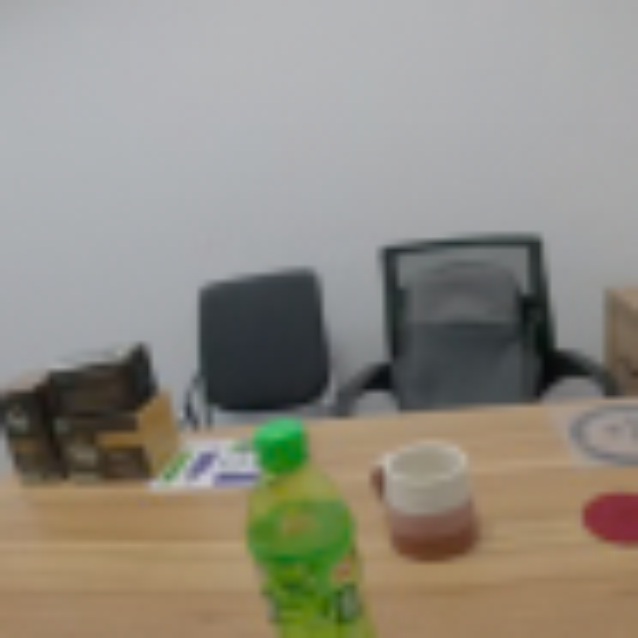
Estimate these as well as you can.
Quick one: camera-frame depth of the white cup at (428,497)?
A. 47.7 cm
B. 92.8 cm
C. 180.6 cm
A
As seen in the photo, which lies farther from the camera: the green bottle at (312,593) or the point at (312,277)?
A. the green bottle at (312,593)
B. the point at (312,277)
B
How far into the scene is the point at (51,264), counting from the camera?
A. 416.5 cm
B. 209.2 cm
B
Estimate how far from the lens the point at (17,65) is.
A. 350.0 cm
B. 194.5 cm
B
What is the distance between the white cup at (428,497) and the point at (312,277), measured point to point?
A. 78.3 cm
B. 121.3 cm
B
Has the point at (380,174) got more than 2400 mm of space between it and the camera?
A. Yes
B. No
B
